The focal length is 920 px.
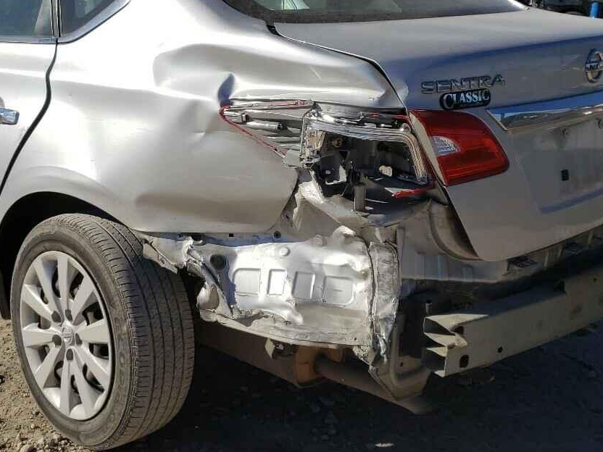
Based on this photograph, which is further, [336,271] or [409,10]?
[409,10]

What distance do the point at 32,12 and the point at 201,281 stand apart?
44.6 inches

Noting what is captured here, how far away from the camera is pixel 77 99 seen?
2765mm

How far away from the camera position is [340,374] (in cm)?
266

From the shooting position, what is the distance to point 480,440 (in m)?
3.24

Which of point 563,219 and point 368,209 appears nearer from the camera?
point 368,209

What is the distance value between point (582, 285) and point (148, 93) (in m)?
1.42

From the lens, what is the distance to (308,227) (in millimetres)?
2445

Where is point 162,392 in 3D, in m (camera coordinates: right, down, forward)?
(-0.41, 0.49, 2.74)

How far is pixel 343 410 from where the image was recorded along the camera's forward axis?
11.1 feet

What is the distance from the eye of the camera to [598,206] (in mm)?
2857

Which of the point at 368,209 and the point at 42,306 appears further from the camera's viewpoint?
the point at 42,306

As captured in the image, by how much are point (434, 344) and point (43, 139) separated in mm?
1350

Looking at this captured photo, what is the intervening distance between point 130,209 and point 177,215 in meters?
0.15

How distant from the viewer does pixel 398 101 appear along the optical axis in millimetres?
2281

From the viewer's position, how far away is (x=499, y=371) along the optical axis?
12.4ft

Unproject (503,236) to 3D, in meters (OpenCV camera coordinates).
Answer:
(0.54, 0.03, 2.51)

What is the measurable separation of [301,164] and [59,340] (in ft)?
3.65

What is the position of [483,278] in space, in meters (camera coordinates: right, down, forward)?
(0.50, 0.14, 2.55)

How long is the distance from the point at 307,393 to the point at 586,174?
133 centimetres

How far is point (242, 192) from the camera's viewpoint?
2476 millimetres
